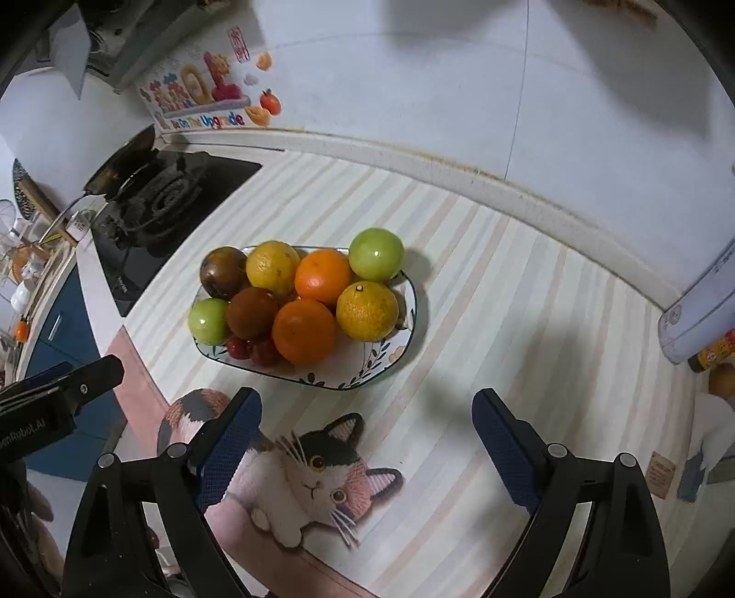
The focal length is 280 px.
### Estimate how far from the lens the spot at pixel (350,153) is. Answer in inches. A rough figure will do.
Roughly 17 in

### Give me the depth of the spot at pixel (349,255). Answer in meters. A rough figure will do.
Roughly 0.28 m

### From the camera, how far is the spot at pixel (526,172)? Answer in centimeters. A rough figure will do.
Roughly 29 cm

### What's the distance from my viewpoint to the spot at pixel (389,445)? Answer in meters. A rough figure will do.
Roughly 0.25 m

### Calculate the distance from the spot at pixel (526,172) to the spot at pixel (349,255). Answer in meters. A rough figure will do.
Roughly 0.25 m

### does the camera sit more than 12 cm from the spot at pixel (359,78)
Yes

